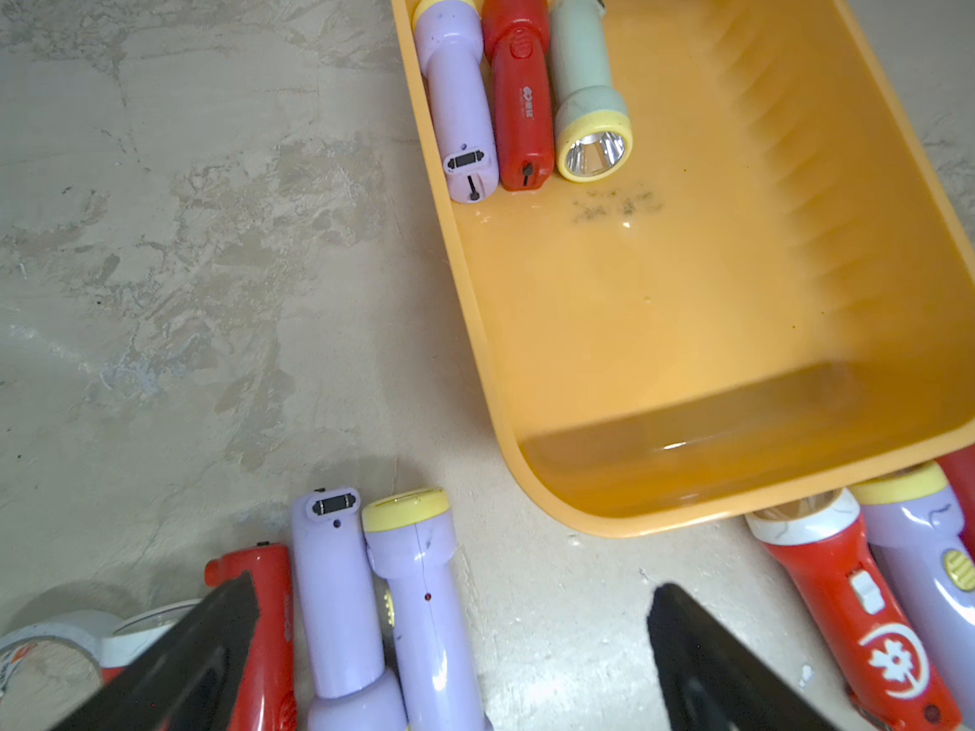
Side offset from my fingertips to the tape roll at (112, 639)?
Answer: 15.4 cm to the left.
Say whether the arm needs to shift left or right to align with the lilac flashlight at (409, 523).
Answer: Left.
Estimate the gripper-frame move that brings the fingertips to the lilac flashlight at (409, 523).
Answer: 2.3 cm to the left / 6.5 cm down / 8.6 cm forward.
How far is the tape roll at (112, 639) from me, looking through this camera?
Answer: 18.9 cm.
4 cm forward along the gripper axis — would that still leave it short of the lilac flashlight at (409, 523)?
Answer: Yes.
